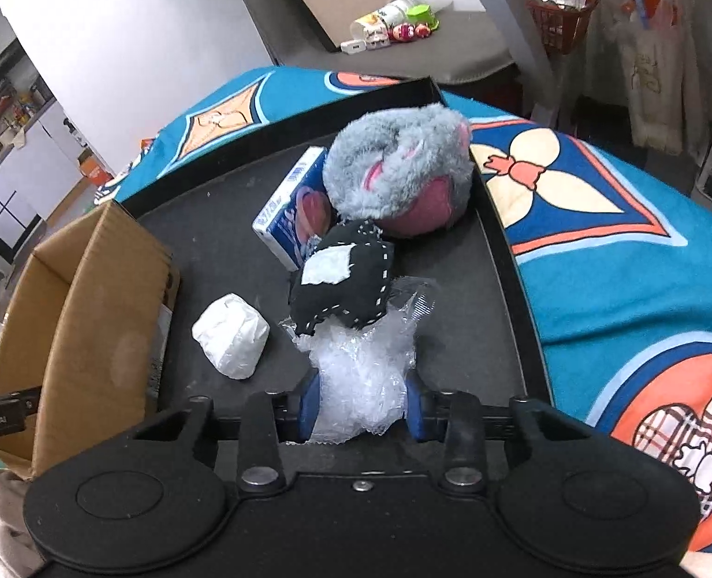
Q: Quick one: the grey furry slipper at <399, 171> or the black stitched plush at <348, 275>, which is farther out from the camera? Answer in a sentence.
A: Between the black stitched plush at <348, 275> and the grey furry slipper at <399, 171>, the more distant from the lens is the grey furry slipper.
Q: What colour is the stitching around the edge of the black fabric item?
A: White
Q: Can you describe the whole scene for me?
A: A black gripper reaches over a dark tray holding a fuzzy grey-blue item, a small carton, a black stitched fabric piece, a crumpled white lump and some clear plastic wrap. The tray rests on a bright patterned cloth, with an open cardboard box beside it. Behind it are a chair with small items on it and part of a room.
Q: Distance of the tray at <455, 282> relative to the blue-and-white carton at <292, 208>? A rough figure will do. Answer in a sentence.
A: Going straight from the blue-and-white carton at <292, 208> to the tray at <455, 282> covers 11 centimeters.
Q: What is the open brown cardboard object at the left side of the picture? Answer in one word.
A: Box
